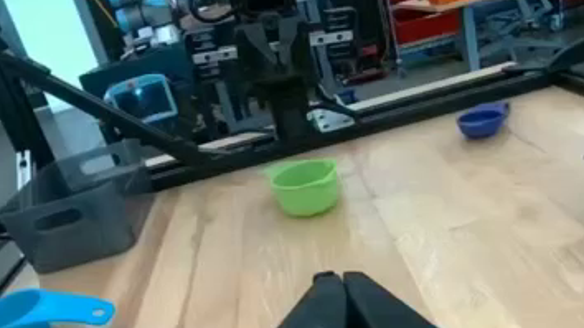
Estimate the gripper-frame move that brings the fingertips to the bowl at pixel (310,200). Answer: Right by 1.1cm; down by 11.3cm; forward by 36.1cm
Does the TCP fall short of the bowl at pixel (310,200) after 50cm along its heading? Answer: No
